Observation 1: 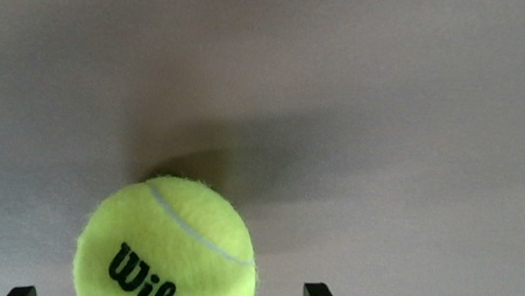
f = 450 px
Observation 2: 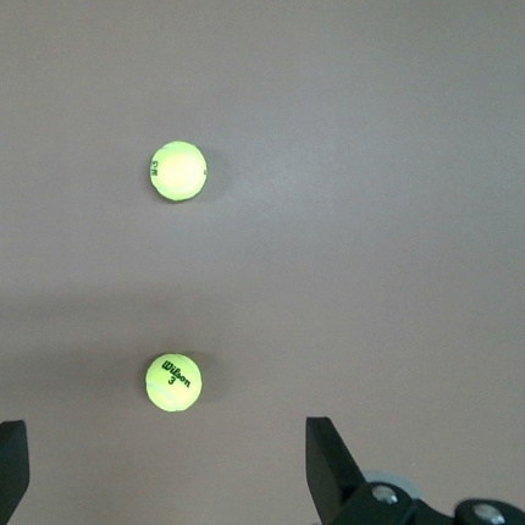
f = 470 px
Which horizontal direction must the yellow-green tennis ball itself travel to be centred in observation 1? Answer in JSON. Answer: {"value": "right"}
